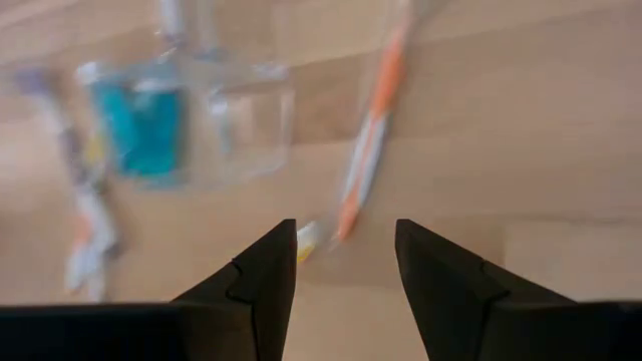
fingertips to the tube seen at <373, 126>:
8.8 cm
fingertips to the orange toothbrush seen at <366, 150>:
8.4 cm
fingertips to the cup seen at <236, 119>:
13.5 cm
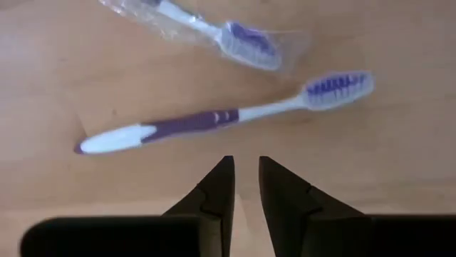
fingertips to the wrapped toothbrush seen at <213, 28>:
7.0 cm
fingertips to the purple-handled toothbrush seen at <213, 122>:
3.6 cm
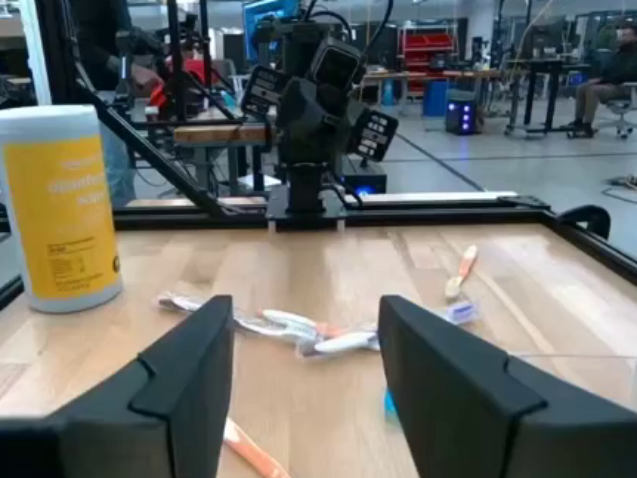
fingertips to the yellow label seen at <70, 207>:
43.6 cm
